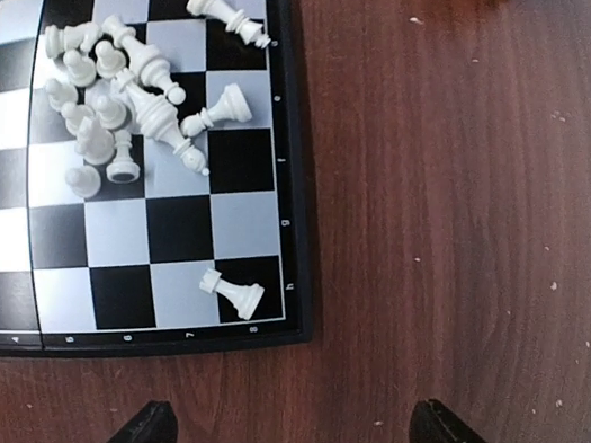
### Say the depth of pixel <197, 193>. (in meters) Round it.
0.18 m

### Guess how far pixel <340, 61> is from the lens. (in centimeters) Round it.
21 cm

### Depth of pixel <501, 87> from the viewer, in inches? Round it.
10 in

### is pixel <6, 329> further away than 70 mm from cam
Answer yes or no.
Yes

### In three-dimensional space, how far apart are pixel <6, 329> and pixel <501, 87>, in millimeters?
352 mm

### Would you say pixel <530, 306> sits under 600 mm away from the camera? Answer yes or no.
Yes

